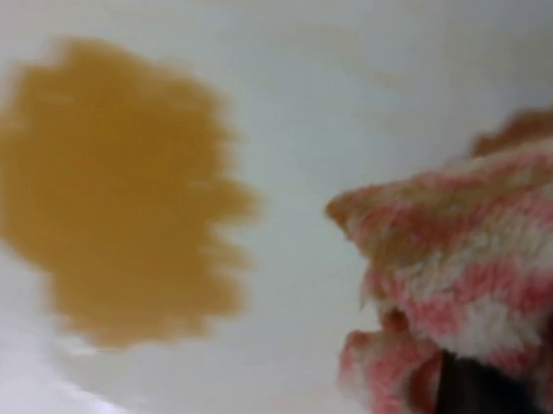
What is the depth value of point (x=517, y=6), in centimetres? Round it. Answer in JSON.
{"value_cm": 22}
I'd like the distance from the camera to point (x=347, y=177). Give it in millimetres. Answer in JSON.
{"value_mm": 234}
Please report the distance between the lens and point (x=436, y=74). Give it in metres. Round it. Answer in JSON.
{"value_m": 0.23}
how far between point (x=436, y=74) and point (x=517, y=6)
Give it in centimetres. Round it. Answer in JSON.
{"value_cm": 4}
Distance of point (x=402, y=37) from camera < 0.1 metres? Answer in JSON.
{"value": false}
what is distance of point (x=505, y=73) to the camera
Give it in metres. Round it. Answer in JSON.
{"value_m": 0.22}
